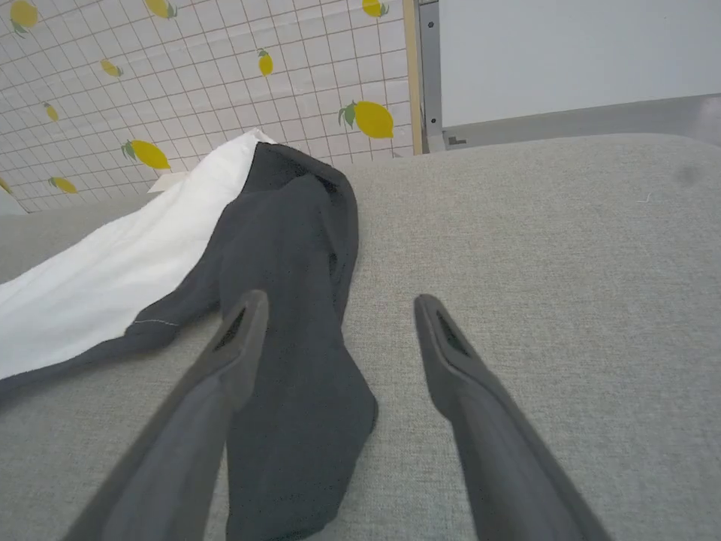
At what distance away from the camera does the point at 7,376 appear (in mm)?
232

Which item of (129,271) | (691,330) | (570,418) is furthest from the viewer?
(129,271)

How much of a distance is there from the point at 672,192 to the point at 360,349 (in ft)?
0.846

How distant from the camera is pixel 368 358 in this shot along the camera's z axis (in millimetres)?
210

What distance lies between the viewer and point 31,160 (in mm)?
921

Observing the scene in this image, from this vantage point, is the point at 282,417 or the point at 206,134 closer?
the point at 282,417

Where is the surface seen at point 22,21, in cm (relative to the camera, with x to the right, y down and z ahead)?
(-69.9, -51.9, 67.3)

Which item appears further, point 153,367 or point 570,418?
point 153,367

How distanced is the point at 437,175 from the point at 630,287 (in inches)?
6.78

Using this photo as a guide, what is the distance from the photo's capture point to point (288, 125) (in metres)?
0.806

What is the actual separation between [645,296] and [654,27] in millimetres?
869

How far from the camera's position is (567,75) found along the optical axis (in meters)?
0.850

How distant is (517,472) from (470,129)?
3.284 feet

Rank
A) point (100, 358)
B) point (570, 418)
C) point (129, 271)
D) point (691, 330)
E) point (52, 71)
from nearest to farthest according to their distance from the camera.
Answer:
point (570, 418)
point (691, 330)
point (100, 358)
point (129, 271)
point (52, 71)

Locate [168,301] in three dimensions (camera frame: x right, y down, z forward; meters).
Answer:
(-0.138, 0.023, 0.255)

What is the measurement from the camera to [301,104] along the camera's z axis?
30.26 inches

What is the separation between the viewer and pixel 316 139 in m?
0.824

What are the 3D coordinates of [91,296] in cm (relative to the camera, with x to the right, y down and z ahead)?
(-20.5, 2.0, 26.4)

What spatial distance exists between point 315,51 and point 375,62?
11.6 cm

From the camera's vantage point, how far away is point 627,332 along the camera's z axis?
0.672 ft

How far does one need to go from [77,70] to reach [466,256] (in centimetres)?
94.8

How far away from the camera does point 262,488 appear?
0.163 metres

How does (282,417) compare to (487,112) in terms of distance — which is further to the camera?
(487,112)
